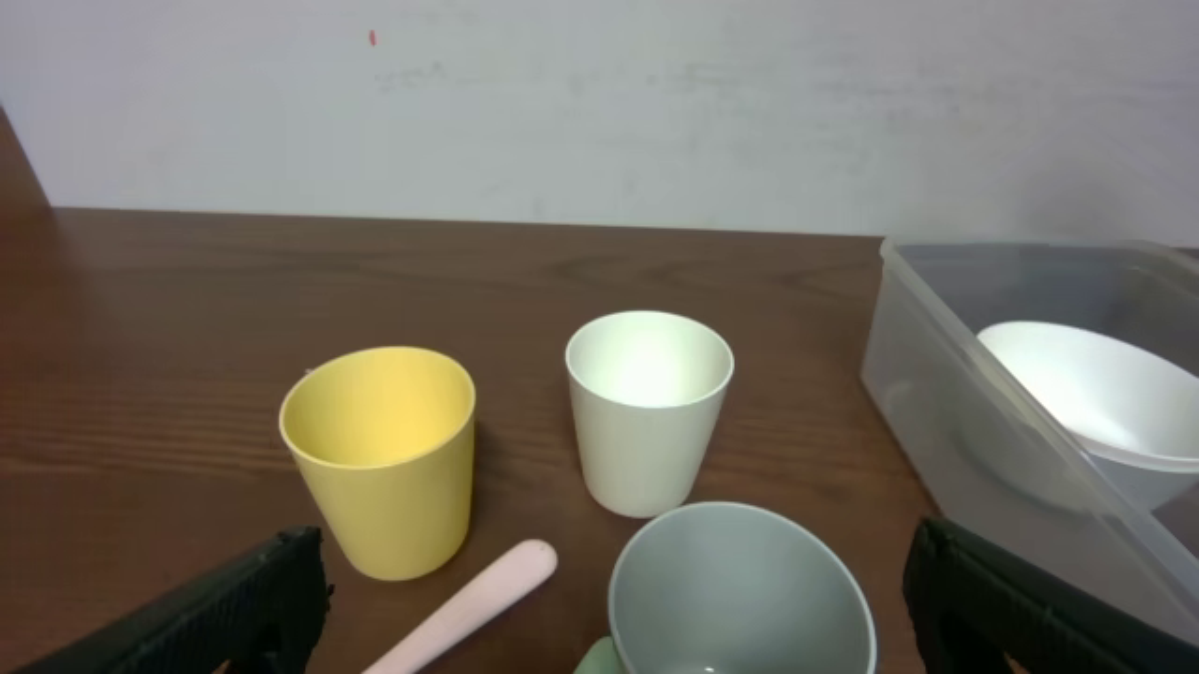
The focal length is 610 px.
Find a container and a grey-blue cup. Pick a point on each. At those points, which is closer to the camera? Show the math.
Container: pixel (1113, 289), depth ≈ 37.5 cm
Grey-blue cup: pixel (735, 592), depth ≈ 21.8 cm
Depths: 21.8 < 37.5
Answer: grey-blue cup
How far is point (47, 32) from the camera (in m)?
0.51
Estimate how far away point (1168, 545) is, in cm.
18.3
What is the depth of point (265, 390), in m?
0.38
